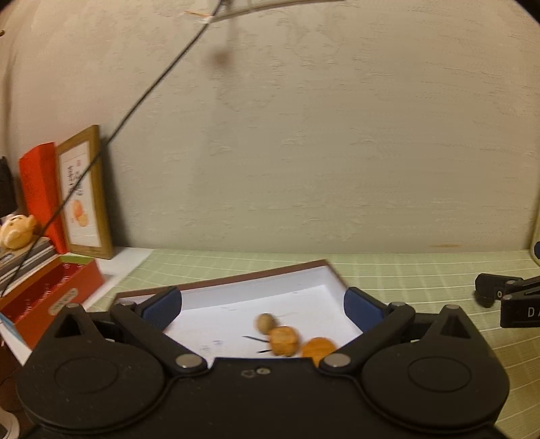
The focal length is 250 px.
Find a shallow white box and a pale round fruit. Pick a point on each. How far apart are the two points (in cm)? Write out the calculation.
Shallow white box: pixel (304, 287), depth ≈ 37.3 cm
Pale round fruit: pixel (265, 323), depth ≈ 28.9 cm
Gap across the image ≈ 6.4 cm
Depth gap = 37.3 - 28.9 = 8.4 cm
Distance = √(gap across the image² + depth gap²) = √(6.4² + 8.4²) = 10.6 cm
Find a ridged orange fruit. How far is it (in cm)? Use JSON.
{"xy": [284, 340], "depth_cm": 25.5}
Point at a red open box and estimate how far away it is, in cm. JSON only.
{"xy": [54, 297], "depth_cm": 31.5}
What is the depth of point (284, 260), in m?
0.460
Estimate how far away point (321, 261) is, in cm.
36.6
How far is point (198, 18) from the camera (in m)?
0.318
